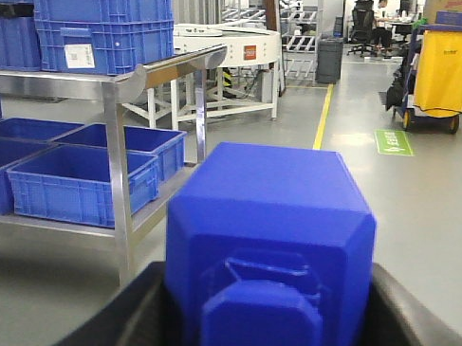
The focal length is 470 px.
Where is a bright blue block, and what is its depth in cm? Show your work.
Location: (271, 225)
Endpoints: (167, 262), (369, 282)
Span in the image = √((369 − 167)² + (282 − 262)²) = 203 px
Physical span ≈ 4.5 cm
Depth = focal length × physical span ÷ span in the image = 470 × 4.5 ÷ 203 = 10.4 cm
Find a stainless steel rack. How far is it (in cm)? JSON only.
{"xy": [116, 90], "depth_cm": 132.4}
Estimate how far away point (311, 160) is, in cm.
15.6
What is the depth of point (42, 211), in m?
1.614
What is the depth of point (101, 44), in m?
1.488
